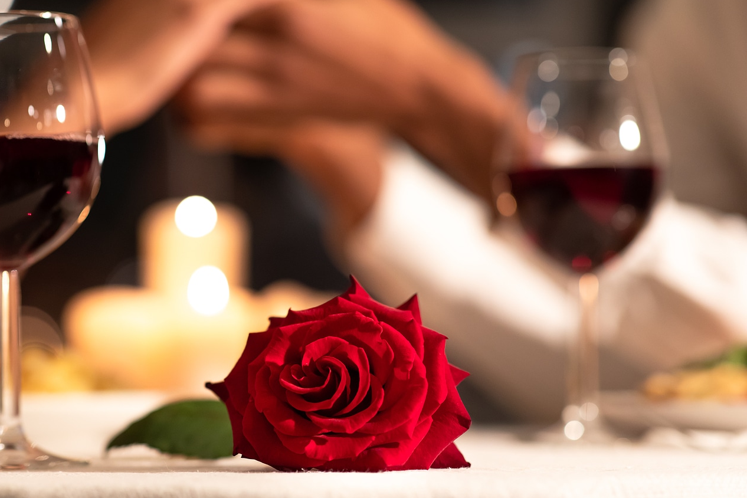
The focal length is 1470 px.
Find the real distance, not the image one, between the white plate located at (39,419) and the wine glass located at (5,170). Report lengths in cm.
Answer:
22.8cm
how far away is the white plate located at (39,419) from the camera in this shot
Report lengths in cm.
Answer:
91.2cm
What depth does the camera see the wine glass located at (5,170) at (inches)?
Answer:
29.2in
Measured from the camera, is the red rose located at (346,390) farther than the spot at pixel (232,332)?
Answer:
no
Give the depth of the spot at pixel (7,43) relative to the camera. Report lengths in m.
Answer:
0.739m
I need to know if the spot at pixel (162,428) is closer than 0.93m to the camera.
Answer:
yes
